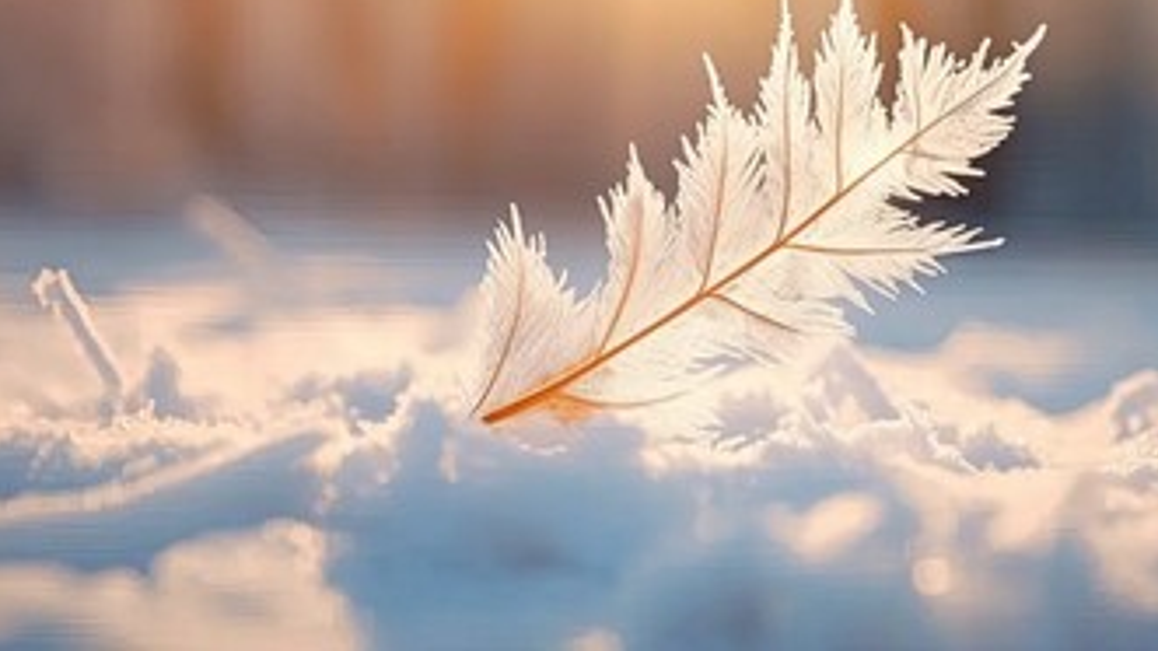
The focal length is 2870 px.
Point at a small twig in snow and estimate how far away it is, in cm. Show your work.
Position in the image: (82, 334)
Opposite edges: (47, 271), (120, 407)
Size in the image = √((120 - 47)² + (407 - 271)²) = 154 px
Physical size ≈ 1.9 cm
Depth = focal length · physical size / size in the image = 2870 · 1.9 / 154 = 35.4 cm
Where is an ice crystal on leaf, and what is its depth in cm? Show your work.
Position in the image: (750, 229)
Opposite edges: (477, 397), (1037, 40)
Size in the image = √((1037 - 477)² + (397 - 40)²) = 664 px
Physical size ≈ 7.9 cm
Depth = focal length · physical size / size in the image = 2870 · 7.9 / 664 = 34.1 cm
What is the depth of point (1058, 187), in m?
0.361
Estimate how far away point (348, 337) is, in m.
0.354
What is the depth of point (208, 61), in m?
0.359
